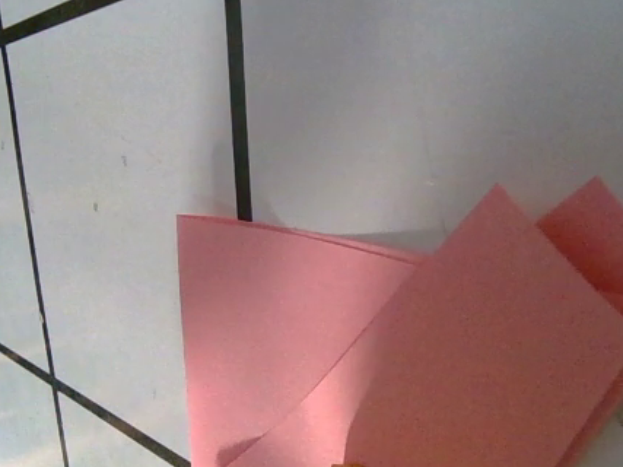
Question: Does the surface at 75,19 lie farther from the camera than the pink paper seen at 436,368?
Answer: Yes

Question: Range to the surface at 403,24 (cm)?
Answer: 7.2

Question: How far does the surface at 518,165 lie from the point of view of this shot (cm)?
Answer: 6.4

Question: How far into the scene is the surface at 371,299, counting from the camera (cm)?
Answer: 8.0

